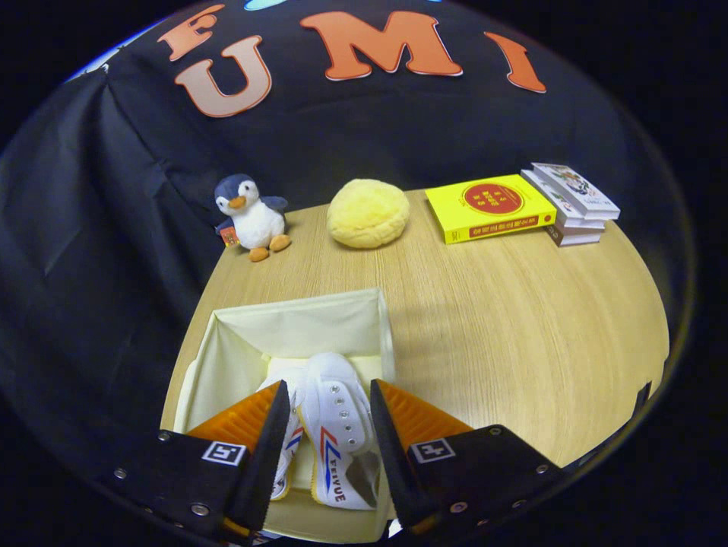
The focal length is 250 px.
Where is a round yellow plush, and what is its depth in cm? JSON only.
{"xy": [368, 210], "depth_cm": 43.4}
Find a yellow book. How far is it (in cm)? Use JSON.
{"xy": [490, 206], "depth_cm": 42.2}
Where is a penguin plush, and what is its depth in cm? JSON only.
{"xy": [254, 210], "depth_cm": 53.0}
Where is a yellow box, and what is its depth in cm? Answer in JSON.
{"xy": [264, 337], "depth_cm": 30.5}
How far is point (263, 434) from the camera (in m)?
0.09
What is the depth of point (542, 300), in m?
0.31
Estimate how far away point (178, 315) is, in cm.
93.4
